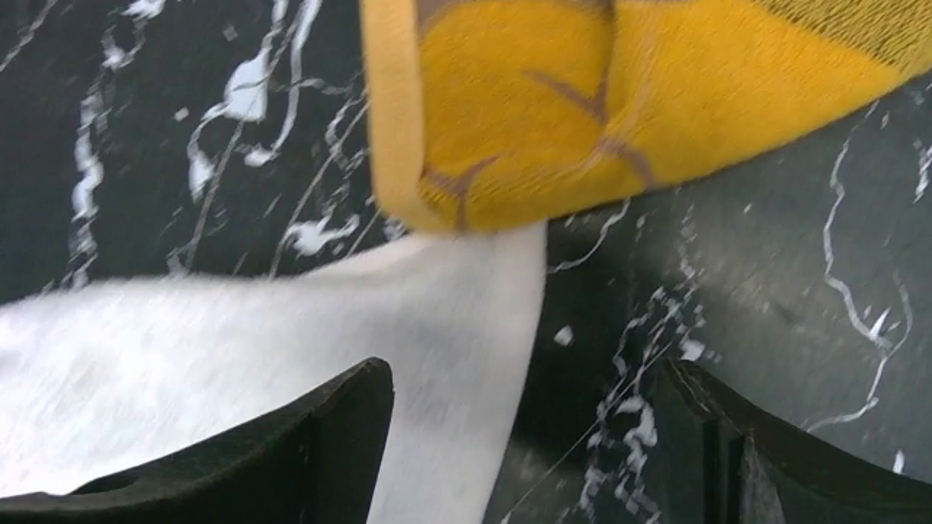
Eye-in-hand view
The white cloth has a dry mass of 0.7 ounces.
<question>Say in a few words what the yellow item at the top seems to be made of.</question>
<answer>Soft, fuzzy fabric</answer>
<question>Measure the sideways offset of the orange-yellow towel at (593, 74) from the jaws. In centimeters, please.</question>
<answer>Right by 1.9 centimeters.</answer>
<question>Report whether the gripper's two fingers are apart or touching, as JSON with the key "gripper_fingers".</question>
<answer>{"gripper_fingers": "apart"}</answer>
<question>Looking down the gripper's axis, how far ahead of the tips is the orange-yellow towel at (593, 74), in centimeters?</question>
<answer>6.9 centimeters.</answer>
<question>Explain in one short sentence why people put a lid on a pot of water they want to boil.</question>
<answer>A lid traps heat and steam, so the water boils faster.</answer>
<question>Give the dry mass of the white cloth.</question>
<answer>0.7 ounces</answer>
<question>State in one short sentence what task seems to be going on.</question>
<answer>The gripper seems to be handling cloths on a dark surface, perhaps to move or fold them.</answer>
